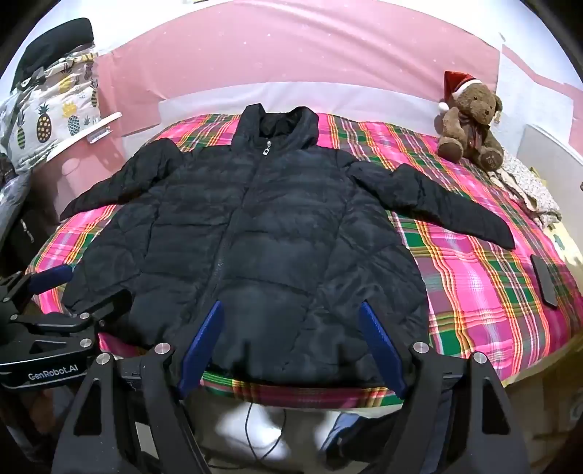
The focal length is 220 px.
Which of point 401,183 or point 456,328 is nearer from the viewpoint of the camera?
point 456,328

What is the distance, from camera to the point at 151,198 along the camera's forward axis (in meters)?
0.358

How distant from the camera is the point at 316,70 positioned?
2.398 feet

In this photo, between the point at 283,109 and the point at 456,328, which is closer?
the point at 456,328

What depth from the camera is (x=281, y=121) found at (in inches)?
25.72

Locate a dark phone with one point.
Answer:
(544, 281)

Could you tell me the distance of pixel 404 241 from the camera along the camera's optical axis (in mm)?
349

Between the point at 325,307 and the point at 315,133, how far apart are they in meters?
0.484

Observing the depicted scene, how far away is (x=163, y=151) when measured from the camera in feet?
1.425

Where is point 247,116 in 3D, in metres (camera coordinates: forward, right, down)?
(0.584, -0.127, -0.382)

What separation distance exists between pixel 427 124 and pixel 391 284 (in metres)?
0.990

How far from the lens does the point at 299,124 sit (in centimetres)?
55.3

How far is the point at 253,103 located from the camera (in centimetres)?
86.5

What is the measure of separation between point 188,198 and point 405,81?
3.227 ft

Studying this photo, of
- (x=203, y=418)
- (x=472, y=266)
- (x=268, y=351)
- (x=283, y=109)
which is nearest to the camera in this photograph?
(x=268, y=351)

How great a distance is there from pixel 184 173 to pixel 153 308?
1.038ft

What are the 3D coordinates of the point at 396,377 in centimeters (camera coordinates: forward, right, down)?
(6.8, 4.1, 5.1)

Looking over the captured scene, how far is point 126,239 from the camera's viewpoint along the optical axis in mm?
278
